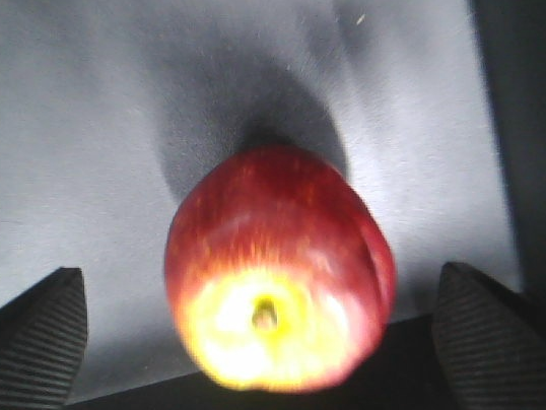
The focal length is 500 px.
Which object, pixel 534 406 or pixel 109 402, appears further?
pixel 109 402

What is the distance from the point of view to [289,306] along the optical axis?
138 mm

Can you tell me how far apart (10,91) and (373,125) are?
0.139 m

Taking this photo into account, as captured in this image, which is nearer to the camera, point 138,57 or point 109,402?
point 138,57

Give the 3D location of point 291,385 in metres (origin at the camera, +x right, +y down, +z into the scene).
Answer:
(0.005, 0.052, 0.151)

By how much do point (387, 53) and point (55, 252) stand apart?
0.159 m

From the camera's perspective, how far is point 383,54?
0.596 ft

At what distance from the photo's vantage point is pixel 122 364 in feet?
0.812

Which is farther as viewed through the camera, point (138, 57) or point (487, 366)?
point (138, 57)

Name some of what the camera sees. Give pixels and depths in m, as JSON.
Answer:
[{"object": "dark shelf", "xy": [59, 101], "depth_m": 0.188}, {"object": "red apple", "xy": [280, 269], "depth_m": 0.134}]

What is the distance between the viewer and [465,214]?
0.692 ft

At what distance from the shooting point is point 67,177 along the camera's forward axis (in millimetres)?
201

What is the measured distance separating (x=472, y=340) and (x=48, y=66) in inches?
6.52

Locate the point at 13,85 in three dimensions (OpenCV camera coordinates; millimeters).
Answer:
(-98, -45, 186)

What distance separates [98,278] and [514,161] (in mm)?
177

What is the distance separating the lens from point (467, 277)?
0.362 feet

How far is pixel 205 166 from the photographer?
0.660 ft

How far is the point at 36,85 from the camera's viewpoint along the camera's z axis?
0.186m
